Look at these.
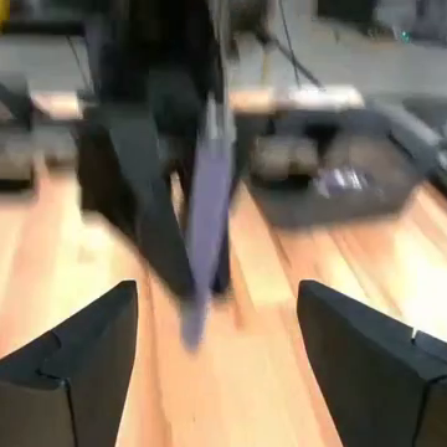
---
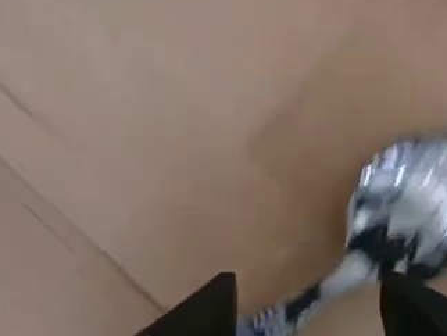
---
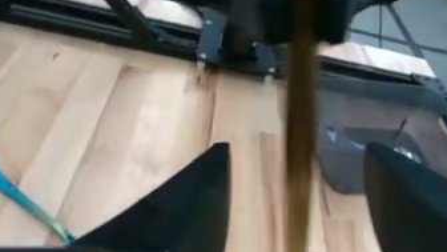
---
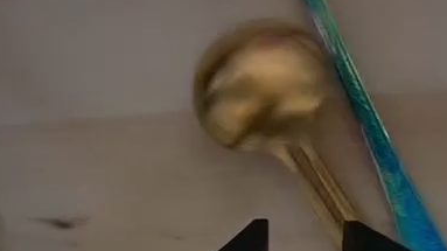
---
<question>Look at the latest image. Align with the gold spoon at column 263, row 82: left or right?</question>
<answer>left</answer>
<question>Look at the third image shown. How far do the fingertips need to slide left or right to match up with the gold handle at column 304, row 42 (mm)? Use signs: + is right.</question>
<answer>-3</answer>
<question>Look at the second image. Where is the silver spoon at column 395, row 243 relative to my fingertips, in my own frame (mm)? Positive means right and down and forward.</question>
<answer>[23, -5, 16]</answer>
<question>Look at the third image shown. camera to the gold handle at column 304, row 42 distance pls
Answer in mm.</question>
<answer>80</answer>
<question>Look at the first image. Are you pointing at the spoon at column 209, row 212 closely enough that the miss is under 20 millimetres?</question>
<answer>yes</answer>
